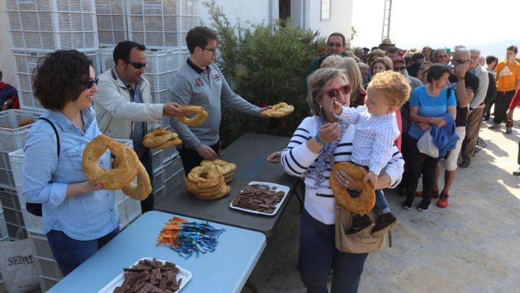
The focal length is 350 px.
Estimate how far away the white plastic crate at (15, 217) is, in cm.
357.8
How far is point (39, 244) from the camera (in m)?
2.732
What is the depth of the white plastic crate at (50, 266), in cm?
278.7
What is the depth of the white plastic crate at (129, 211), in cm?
300.4
